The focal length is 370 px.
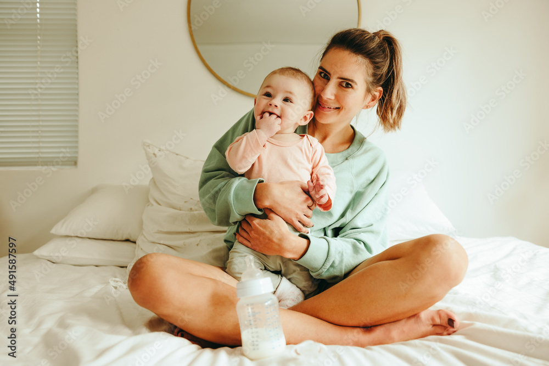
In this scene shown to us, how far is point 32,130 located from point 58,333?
5.33ft

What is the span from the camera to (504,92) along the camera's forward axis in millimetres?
2258

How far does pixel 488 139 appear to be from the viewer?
2270 mm

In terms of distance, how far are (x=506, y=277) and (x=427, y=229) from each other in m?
0.47

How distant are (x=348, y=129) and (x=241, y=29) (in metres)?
1.03

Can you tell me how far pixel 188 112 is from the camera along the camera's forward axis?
2.06 metres

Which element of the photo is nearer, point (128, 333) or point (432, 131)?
point (128, 333)

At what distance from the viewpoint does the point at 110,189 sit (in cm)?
181

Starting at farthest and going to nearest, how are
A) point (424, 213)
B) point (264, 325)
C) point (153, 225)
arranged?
point (424, 213) → point (153, 225) → point (264, 325)

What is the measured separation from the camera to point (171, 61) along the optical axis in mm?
2037

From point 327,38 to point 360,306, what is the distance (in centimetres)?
162

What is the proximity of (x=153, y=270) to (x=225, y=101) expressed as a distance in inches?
55.8

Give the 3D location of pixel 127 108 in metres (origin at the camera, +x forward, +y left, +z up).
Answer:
(2.03, 0.81, 0.41)

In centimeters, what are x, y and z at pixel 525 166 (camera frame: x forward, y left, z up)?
(229, -155, 10)

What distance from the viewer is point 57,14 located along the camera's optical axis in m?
2.01

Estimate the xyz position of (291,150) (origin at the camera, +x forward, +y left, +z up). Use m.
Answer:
(1.07, -0.05, 0.09)

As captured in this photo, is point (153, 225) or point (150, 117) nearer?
point (153, 225)

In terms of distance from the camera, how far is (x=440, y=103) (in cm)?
224

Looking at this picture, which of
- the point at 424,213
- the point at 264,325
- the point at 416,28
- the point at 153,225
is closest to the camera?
the point at 264,325

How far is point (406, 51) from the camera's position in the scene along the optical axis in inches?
86.7

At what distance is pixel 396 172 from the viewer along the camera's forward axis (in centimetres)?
199

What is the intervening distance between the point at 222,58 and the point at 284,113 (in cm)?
114

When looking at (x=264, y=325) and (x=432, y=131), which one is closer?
(x=264, y=325)
